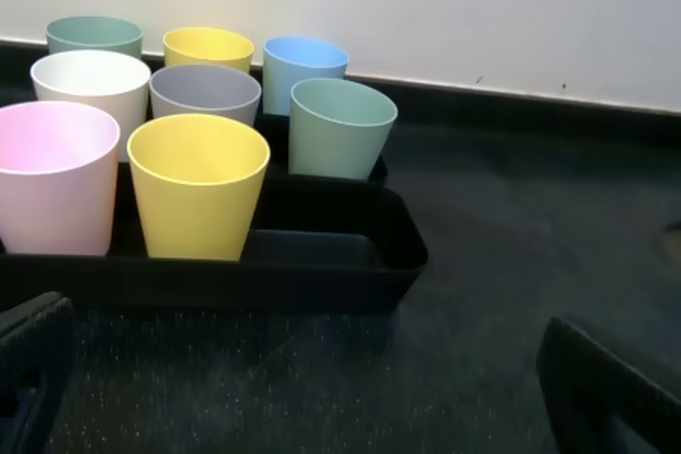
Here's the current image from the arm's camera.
Width across the yellow cup near <197, 153>, please. Measure in cm.
=> approximately 6.6 cm
Camera distance of the black tray near <334, 252>? Measure in cm.
=> approximately 35.3 cm
Give me the range from the camera to the yellow cup near <197, 153>. Measure in cm.
=> approximately 30.9 cm
what is distance of the pink cup near <40, 147> to the camera
Measure in cm.
=> approximately 28.6 cm
